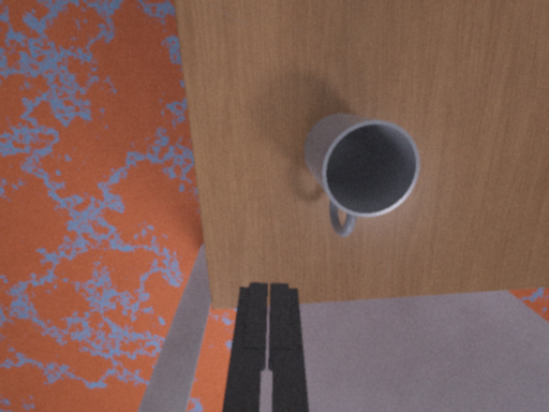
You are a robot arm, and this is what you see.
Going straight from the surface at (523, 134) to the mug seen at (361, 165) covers 191 mm.
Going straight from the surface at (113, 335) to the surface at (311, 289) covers 1276 mm.
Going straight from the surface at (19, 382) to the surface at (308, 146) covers 1804 mm.
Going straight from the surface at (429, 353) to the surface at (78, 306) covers 1295 mm.
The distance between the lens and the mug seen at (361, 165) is 369 mm.
